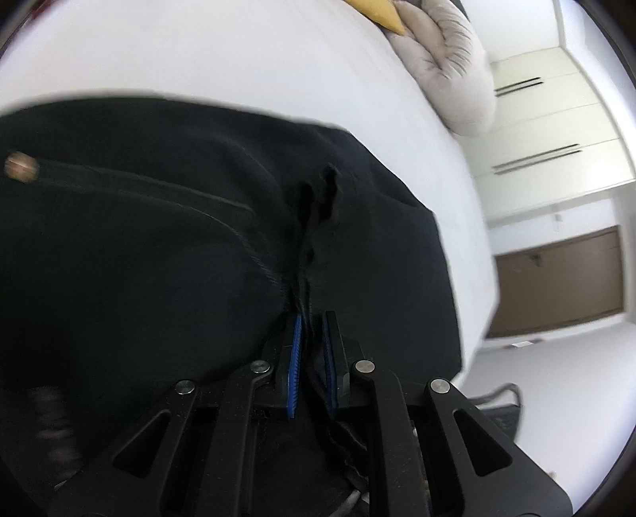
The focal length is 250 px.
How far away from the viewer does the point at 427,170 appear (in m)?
0.468

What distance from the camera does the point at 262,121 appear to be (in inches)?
6.27

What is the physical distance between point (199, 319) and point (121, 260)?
4.6 centimetres

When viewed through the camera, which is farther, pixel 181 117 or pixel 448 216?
pixel 448 216

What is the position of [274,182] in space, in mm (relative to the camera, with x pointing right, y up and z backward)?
(-24, 49, -148)

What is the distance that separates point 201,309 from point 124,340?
4.1cm

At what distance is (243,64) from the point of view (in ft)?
0.566

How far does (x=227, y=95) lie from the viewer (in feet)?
0.517

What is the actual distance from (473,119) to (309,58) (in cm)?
118.4

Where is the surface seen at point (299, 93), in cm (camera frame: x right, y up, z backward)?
(-1.4, 17.9, -21.9)

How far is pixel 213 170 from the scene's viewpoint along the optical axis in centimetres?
12.3

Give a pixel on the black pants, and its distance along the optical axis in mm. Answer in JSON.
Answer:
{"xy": [167, 255], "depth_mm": 99}

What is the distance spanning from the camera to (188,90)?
13.3 cm

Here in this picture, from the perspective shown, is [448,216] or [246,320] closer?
[246,320]

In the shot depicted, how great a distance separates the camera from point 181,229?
0.104 meters

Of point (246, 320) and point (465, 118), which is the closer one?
point (246, 320)

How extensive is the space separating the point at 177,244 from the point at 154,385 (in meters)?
0.066

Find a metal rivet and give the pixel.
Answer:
(21, 167)

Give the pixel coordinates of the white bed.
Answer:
[239,52]

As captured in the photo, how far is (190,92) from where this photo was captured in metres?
0.134
